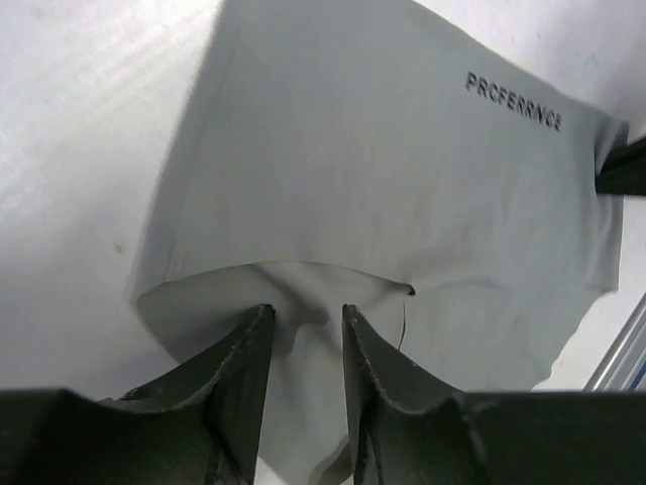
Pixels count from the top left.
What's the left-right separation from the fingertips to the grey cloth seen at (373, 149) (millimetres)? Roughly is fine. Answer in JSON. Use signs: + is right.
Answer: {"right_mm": 27}
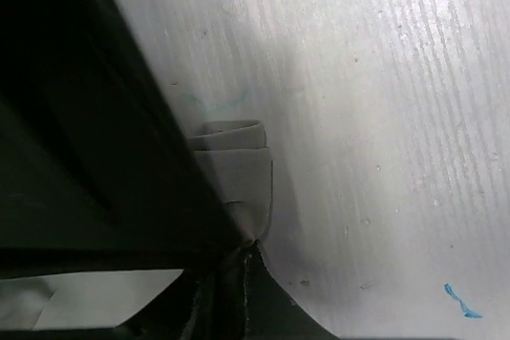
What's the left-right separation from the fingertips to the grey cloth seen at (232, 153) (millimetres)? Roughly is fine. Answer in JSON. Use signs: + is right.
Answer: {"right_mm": -1}
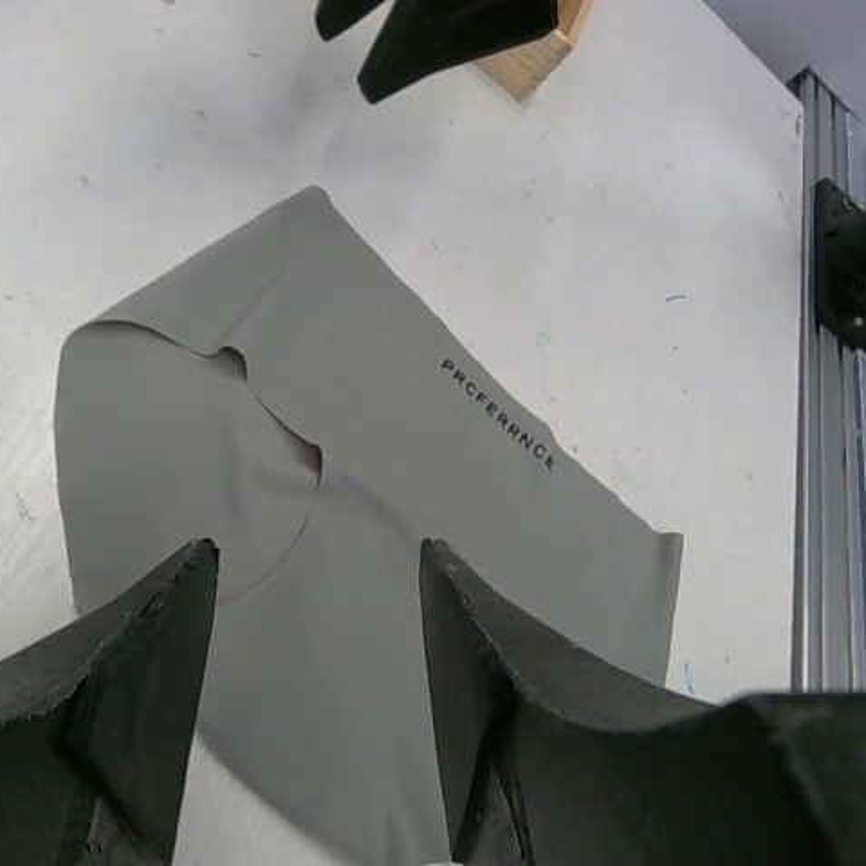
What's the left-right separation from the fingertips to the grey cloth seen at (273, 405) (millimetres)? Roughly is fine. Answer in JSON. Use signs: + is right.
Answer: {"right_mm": -28}
